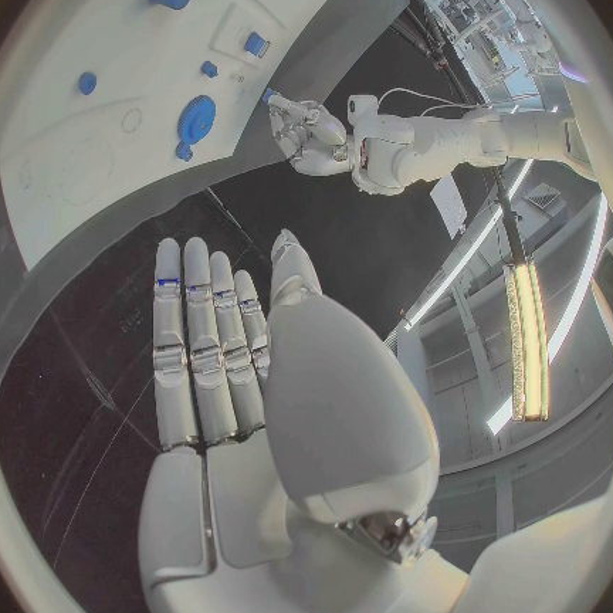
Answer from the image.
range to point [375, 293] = 1.12 m
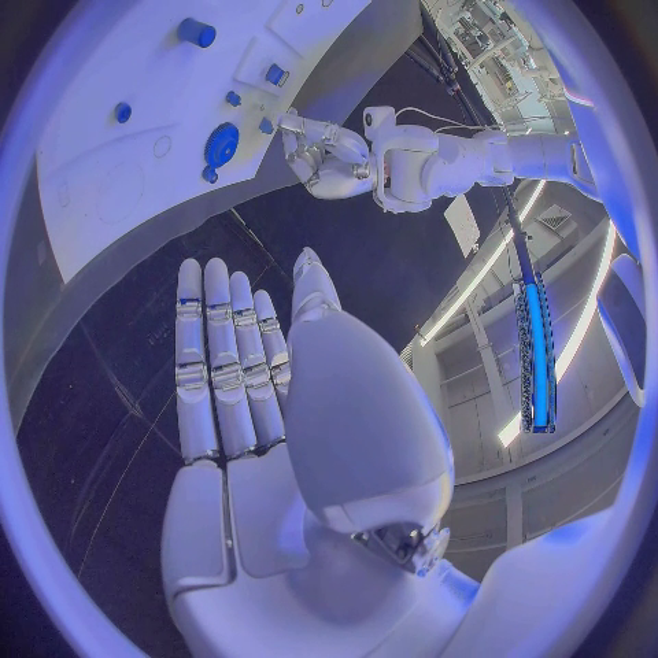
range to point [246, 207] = 0.91 m
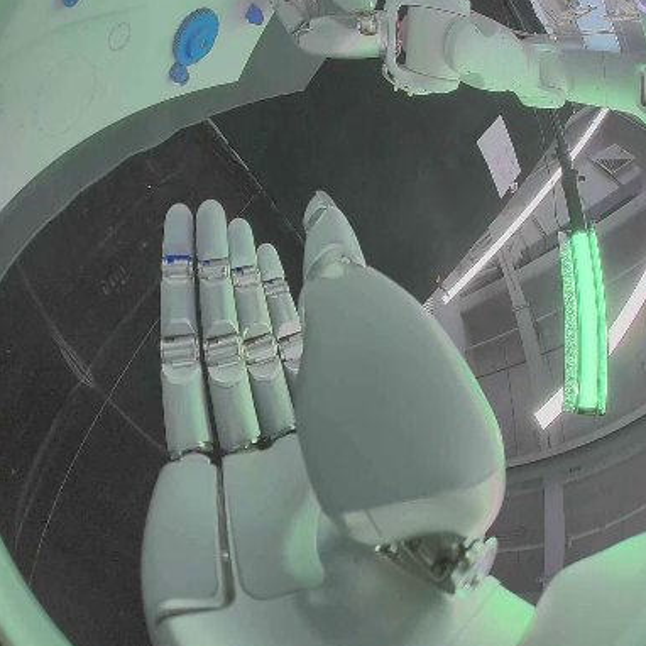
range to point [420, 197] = 0.96 m
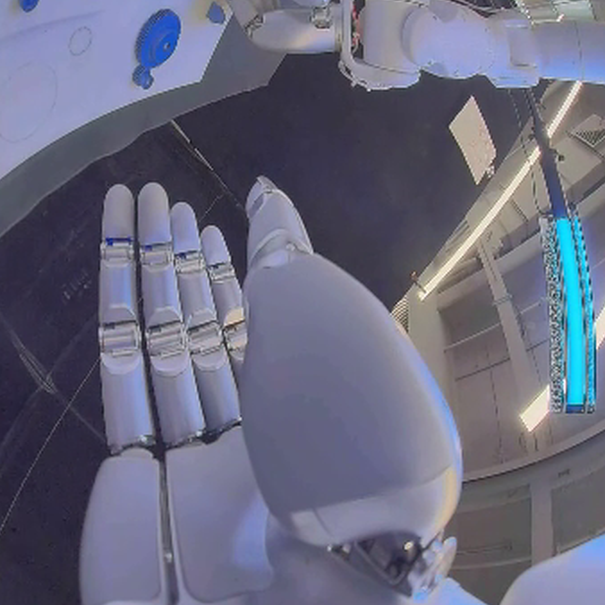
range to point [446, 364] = 2.81 m
